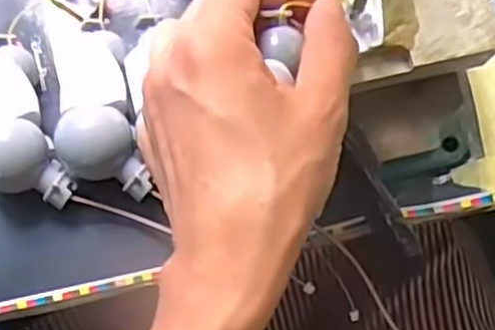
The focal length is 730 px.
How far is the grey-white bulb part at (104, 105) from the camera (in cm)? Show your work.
Edge pixels: (103, 30), (137, 201)
True size ≈ 8.5 cm
Size in the image = √((137 − 103)² + (201 − 30)²) = 174 px
Depth = focal length × true size / size in the image = 730 × 8.5 / 174 = 35.7 cm
